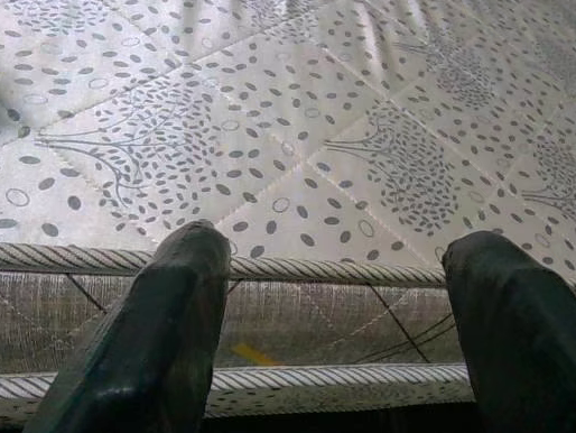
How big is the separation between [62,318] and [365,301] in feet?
0.505

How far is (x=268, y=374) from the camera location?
0.264 metres

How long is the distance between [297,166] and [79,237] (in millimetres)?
130

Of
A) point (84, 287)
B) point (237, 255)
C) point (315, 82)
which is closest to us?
point (84, 287)

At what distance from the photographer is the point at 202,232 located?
95 millimetres

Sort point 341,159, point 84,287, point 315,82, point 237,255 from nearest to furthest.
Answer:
point 84,287, point 237,255, point 341,159, point 315,82

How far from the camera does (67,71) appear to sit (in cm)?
27.3

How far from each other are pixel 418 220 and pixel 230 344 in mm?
139

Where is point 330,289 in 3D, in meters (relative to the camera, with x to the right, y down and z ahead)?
(0.023, 0.040, 0.243)

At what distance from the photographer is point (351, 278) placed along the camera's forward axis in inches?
9.64

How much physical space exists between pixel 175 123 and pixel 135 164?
0.131 feet

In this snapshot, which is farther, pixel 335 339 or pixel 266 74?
pixel 266 74

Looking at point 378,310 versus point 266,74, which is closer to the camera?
point 378,310

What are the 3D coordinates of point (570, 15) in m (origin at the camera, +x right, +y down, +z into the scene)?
(0.364, -0.259, 0.572)

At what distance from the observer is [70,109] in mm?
257

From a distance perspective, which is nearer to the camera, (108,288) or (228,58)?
(108,288)

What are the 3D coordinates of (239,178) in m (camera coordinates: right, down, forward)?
(-0.028, -0.022, 0.262)

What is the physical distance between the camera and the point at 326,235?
0.257 meters

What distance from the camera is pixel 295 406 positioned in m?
0.320

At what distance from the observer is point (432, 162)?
319 millimetres

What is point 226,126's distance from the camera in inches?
11.14

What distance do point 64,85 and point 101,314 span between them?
0.139 meters

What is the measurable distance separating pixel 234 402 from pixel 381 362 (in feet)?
0.319
